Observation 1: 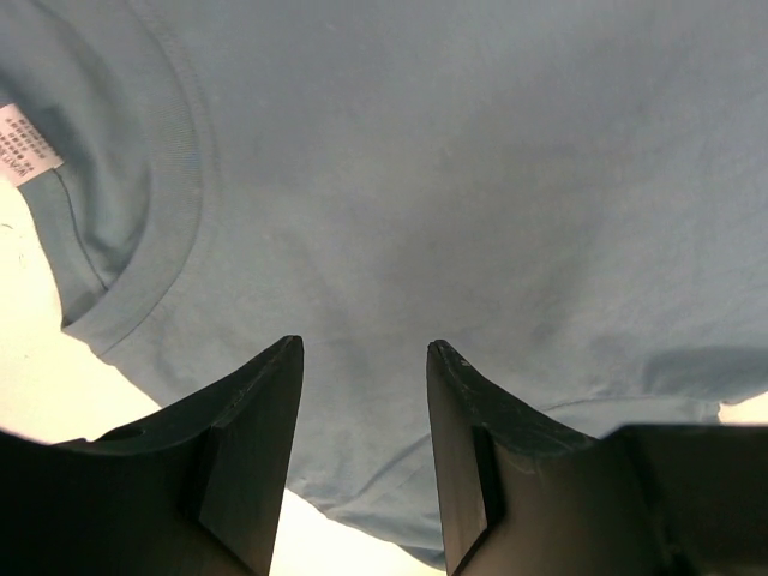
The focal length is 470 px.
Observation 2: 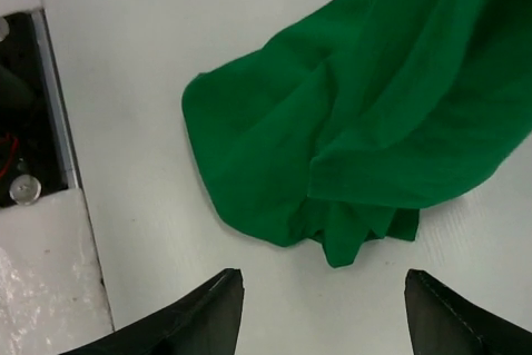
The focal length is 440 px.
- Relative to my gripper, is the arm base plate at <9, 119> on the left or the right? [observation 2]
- Left
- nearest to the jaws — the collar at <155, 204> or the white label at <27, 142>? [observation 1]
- The collar
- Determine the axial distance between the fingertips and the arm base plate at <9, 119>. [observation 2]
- 259mm
